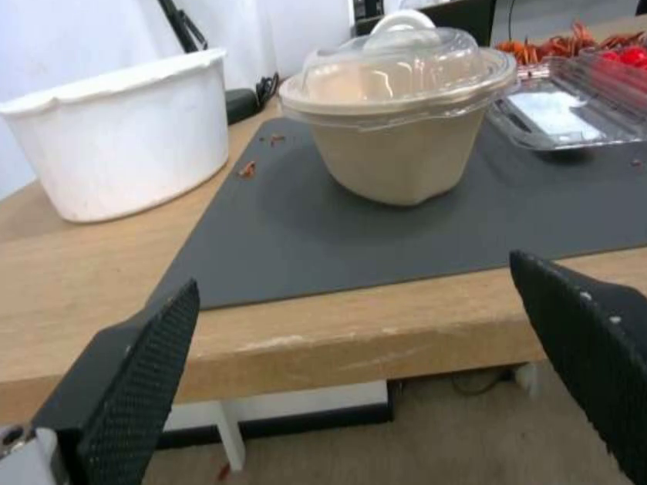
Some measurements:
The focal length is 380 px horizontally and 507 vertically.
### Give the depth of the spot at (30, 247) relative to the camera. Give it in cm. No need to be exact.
Maybe 35 cm.

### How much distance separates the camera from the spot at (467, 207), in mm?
256 mm, roughly.

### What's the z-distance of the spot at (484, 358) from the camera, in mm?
Roughly 180 mm from the viewpoint.

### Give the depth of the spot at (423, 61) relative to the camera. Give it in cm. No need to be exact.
The spot at (423, 61) sits about 23 cm away.

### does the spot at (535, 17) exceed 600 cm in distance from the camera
Nope

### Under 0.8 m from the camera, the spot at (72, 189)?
Yep

